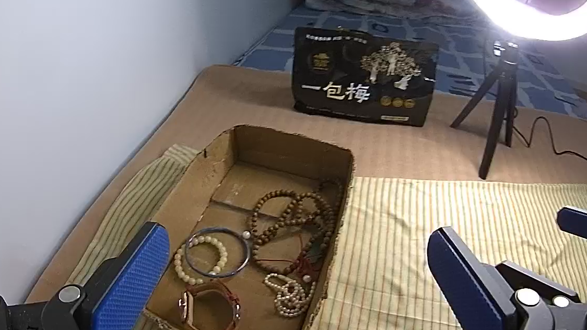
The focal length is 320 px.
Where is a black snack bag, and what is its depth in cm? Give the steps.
Position in the image: (365, 84)
Edge pixels: (292, 67), (434, 86)
Apparent size = sqrt((434 - 292)^2 + (86 - 67)^2) = 143 px
True size ≈ 23.5 cm
Depth = focal length * true size / apparent size = 320 * 23.5 / 143 = 52.6 cm
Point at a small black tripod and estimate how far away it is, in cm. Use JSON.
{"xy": [498, 116], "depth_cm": 40.6}
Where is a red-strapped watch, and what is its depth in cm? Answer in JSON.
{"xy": [211, 311], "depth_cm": 26.8}
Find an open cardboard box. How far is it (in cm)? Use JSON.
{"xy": [294, 150], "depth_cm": 40.3}
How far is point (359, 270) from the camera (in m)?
0.316
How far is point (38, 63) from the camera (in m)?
0.281
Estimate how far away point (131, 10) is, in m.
0.418
